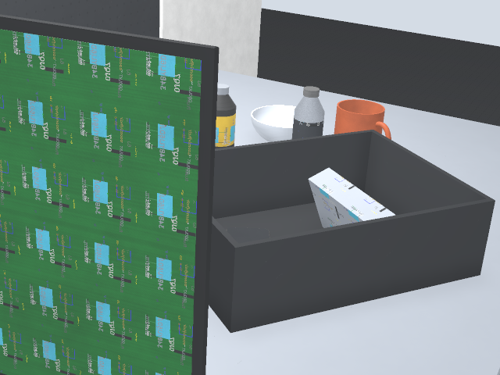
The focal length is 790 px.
From where the picture was taken, point (395, 191) is about 50.8 in away.
In this image, the depth of point (77, 279) is roughly 25.1 in.
The camera sees point (181, 130) at a depth of 21.7 in.
